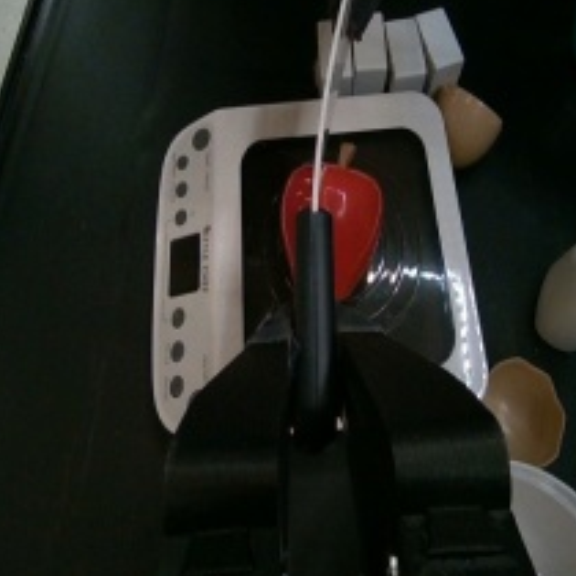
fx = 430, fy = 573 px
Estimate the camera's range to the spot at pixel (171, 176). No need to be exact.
29 cm, roughly.
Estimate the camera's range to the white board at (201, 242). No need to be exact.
27 cm, roughly.
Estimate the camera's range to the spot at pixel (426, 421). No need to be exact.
8 cm, roughly.
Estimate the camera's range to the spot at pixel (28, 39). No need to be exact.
37 cm, roughly.
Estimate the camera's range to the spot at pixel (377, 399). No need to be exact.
8 cm, roughly.
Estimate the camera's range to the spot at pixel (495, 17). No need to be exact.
35 cm, roughly.
